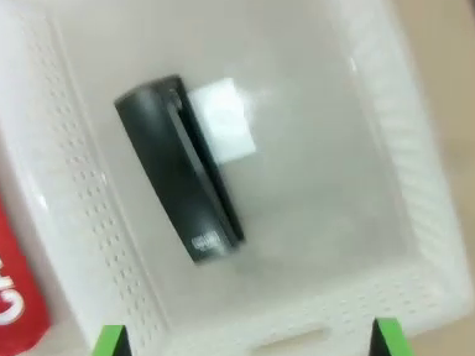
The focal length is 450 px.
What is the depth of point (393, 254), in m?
0.289
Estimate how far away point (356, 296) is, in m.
0.275
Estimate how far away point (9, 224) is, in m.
0.324
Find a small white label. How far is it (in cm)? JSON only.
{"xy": [225, 118], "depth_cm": 28.9}
